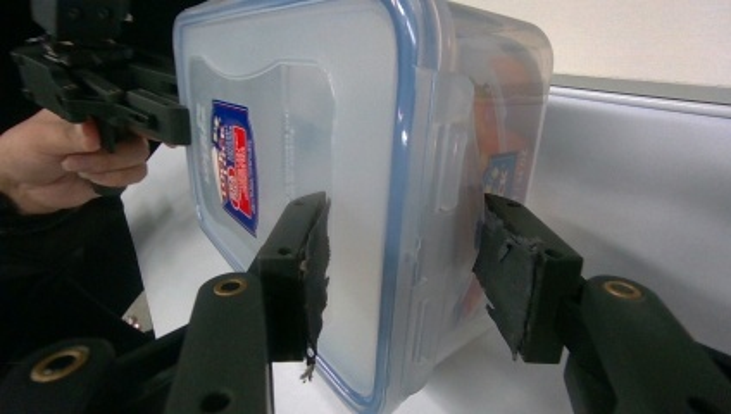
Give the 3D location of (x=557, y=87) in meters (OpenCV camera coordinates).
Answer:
(0.096, -0.059, 0.185)

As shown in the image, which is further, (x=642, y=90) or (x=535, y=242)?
(x=642, y=90)

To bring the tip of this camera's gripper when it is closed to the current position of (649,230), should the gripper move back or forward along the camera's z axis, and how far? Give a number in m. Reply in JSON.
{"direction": "forward", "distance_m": 0.022}

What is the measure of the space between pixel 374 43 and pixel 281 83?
4.9cm

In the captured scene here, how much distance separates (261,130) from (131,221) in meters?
0.392

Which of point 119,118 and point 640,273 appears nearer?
point 640,273

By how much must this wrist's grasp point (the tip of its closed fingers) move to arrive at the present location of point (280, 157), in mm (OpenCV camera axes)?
(-38, -24, 19)

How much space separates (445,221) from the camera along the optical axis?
85 millimetres

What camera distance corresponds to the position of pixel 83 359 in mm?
52

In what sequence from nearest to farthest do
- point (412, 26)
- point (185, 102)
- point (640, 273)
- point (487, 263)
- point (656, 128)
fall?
point (412, 26)
point (487, 263)
point (640, 273)
point (656, 128)
point (185, 102)

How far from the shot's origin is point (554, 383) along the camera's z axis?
0.128 metres

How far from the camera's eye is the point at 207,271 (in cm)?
29.6

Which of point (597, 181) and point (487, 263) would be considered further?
point (597, 181)

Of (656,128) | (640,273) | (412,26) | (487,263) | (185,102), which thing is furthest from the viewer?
(185,102)

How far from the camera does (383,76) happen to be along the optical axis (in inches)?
2.97

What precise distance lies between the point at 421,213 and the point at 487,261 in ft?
0.084

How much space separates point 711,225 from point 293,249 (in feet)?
0.462

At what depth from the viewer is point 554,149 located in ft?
0.566

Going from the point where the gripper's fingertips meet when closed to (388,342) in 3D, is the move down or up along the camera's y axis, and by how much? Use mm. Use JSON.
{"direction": "down", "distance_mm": 24}

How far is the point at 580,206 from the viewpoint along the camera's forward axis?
153 mm

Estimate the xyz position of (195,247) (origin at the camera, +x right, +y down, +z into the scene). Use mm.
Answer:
(-147, 36, 326)

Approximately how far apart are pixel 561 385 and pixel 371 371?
0.255 ft

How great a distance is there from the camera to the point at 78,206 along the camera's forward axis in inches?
14.17

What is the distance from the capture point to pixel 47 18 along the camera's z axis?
23.7 cm

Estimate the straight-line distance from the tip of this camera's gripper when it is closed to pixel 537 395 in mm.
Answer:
80

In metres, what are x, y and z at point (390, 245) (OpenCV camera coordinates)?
(0.006, 0.008, 0.081)

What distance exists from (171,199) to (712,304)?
1.431 feet
